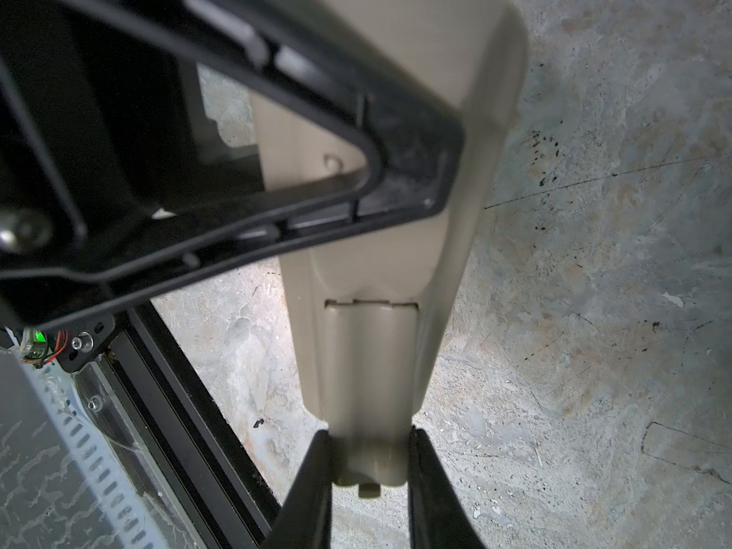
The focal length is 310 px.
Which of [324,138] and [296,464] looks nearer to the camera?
[324,138]

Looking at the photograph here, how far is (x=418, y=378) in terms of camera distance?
8.5cm

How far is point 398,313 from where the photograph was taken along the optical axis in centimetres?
7.5

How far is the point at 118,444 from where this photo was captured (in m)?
0.259

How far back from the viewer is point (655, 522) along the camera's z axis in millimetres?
179

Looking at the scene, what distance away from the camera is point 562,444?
0.188m

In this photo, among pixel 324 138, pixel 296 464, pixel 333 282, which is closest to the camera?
pixel 324 138

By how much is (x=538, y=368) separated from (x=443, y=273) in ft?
0.509

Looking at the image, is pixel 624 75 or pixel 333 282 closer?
pixel 333 282

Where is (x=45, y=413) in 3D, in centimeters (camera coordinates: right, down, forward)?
(-27.9, 11.3, 27.5)

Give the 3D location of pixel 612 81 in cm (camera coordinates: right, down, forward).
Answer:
(14.3, -10.5, 17.5)

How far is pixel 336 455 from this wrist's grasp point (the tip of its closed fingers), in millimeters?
11

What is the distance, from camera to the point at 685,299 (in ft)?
0.563

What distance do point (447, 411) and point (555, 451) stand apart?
0.067m

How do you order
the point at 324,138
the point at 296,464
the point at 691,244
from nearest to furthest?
the point at 324,138 → the point at 691,244 → the point at 296,464

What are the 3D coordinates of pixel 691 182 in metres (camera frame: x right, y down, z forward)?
(0.182, -0.048, 0.169)

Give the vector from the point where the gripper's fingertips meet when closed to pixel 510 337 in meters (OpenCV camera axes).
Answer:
(0.090, -0.013, 0.097)

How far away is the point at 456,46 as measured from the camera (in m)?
0.046

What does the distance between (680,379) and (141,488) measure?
15.15 inches

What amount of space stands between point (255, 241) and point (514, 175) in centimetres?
18.0

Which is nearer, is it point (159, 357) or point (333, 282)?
point (333, 282)

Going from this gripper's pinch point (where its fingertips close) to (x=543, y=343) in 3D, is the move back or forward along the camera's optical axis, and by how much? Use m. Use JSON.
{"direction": "forward", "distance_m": 0.093}

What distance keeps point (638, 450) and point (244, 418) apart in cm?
25.7

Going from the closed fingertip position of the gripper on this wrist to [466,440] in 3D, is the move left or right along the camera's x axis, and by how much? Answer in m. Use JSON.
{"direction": "right", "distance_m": 0.065}

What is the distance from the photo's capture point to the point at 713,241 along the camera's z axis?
0.168m

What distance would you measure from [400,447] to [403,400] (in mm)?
14

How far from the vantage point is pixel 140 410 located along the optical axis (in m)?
0.257
